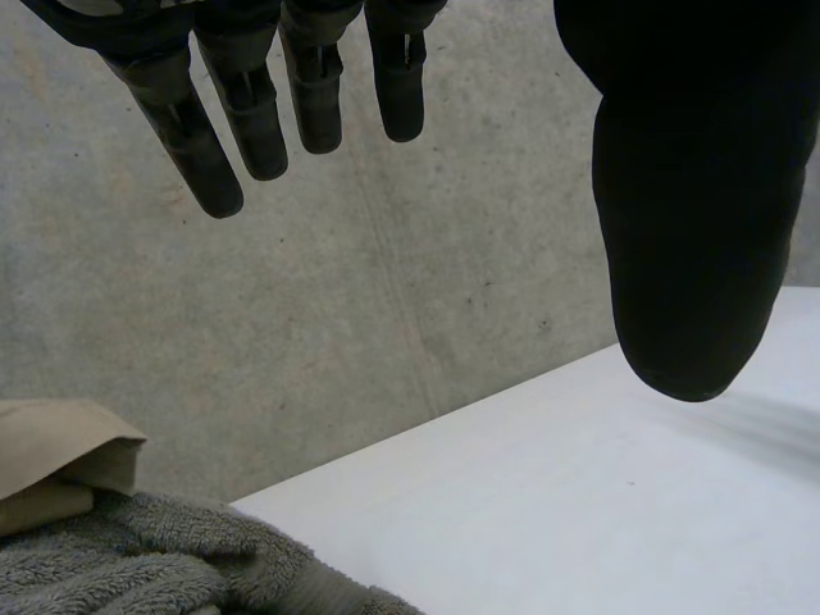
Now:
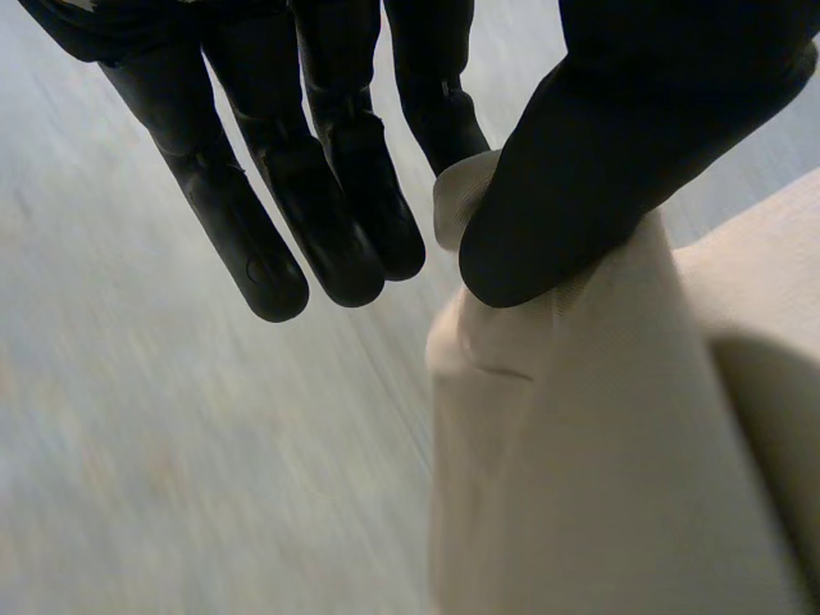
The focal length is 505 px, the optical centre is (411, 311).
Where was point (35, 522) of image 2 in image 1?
[71, 210]
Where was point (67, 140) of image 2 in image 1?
out of view
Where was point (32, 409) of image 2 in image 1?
[65, 120]
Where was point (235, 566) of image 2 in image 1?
[221, 276]
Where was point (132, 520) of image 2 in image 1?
[146, 226]
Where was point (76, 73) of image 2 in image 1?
out of view
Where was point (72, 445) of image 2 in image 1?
[99, 157]
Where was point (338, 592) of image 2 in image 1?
[295, 310]
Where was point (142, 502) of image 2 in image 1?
[154, 215]
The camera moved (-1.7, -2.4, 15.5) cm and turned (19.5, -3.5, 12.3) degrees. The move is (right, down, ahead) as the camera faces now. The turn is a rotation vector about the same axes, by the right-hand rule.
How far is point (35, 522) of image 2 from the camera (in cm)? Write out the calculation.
Same point in image 1: (71, 210)
Lens distortion: small
With the camera's turn undone = (71, 210) rotated by (-19.5, 3.5, -12.3) degrees = (115, 453)
Shift in x = 115 - 35 = 80 px
Pixels from centre = 115 - 411 = -296 px
Depth = (focal length * move right - pixels from centre * move ahead) / shift = (505 * (-1.7) - (-296) * 15.5) / 80 = (-858.5 - (-4588)) / 80 = 3729.5 / 80 = 46.6 cm
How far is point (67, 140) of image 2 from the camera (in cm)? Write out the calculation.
Same point in image 1: out of view, so can't triangulate
Depth: about 58.0 cm
